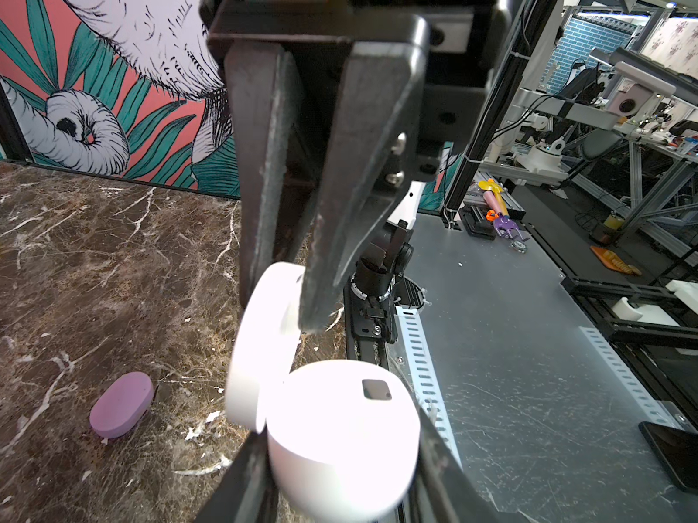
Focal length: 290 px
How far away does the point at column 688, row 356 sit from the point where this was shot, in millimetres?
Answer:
603 mm
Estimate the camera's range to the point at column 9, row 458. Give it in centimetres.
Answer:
27.0 cm
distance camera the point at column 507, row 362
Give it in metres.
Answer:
0.482 m
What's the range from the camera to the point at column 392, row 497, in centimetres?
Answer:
6.6 cm
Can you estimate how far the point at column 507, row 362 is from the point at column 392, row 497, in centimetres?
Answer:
49.3 cm
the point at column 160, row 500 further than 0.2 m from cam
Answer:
yes
